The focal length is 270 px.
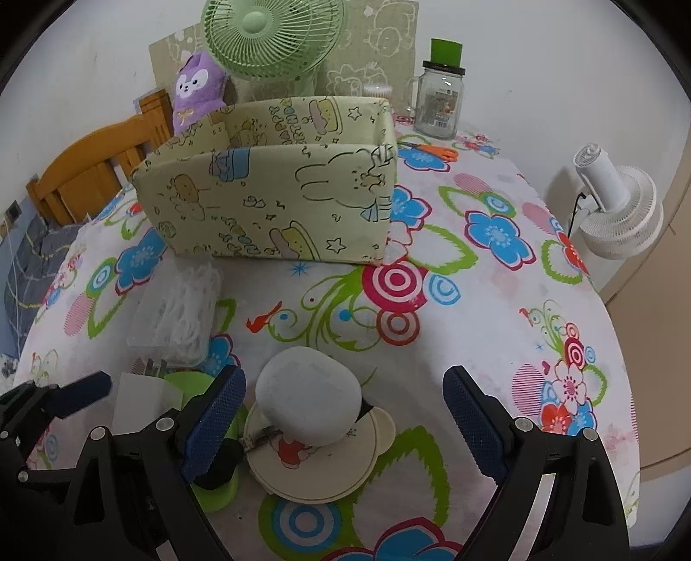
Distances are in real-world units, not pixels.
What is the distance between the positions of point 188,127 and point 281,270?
181 millimetres

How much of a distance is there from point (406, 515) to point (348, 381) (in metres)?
0.086

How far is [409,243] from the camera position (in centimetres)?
22.1

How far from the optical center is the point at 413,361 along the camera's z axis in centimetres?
15.9

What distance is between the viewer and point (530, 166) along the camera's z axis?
1.681ft

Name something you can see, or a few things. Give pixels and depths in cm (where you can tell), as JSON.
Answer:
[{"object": "glass jar", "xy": [441, 98]}, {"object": "storage box", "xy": [276, 197], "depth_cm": 15.6}, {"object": "green fan", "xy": [271, 35]}, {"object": "white block", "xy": [130, 401], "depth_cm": 10.9}, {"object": "cream round disc", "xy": [319, 462], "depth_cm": 11.7}, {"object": "white rounded case", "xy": [310, 404], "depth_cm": 11.9}]

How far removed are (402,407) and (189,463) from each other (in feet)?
0.386

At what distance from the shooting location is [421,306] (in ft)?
0.602

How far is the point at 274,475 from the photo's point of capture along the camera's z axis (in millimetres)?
112

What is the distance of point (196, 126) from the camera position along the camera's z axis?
0.661ft

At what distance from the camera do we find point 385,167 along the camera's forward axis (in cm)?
13.4

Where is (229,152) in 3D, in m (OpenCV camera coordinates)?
(-0.068, -0.084, 0.131)

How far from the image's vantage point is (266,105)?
22.3 cm

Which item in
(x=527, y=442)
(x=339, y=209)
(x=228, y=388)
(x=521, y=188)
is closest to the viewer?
(x=527, y=442)

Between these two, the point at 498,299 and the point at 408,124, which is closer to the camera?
the point at 498,299

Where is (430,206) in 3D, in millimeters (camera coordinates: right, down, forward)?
(90, -93, 255)

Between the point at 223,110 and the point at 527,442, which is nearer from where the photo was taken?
the point at 527,442

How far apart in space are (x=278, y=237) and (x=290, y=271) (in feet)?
0.100
